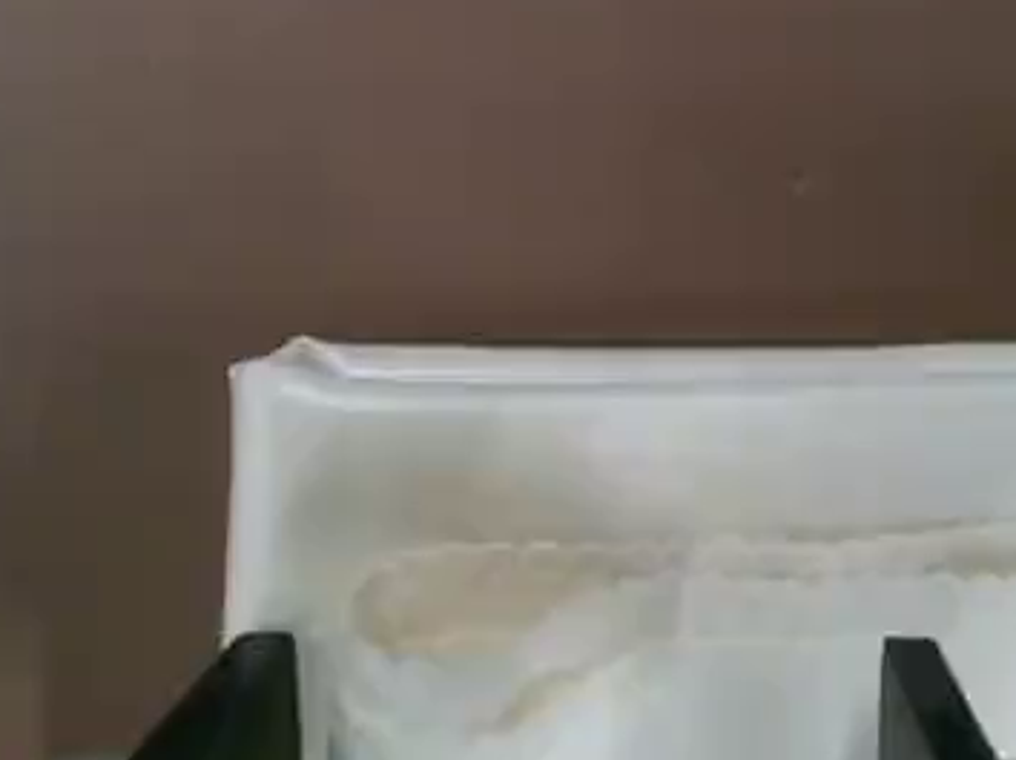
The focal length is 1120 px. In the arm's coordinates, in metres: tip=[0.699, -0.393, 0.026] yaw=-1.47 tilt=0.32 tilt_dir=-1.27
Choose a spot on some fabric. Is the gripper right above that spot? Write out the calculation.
Fabric: pixel (595, 701)
Where the gripper would land: (583, 646)
Error right in the picture ≈ 0.002 m
Error up in the picture ≈ -0.008 m
Picture right, in the arm's axes = (cos(yaw), sin(yaw)) = (cos(-1.47), sin(-1.47)) = (0.101, -0.995)
Picture up, in the arm's axes = (-sin(yaw), cos(yaw)) = (0.995, 0.101)
Move = error right · picture right + error up · picture up = 0.002 · (0.101, -0.995) + (-0.008) · (0.995, 0.101) = (-0.008, -0.003) m
Target = tip + move = (0.699, -0.393) + (-0.008, -0.003) = (0.691, -0.396) m
Length of the move = √((-0.008)² + (-0.003)²) = 0.009 m
Lined up (within 0.02 m)? 0.009 < 0.02, so yes
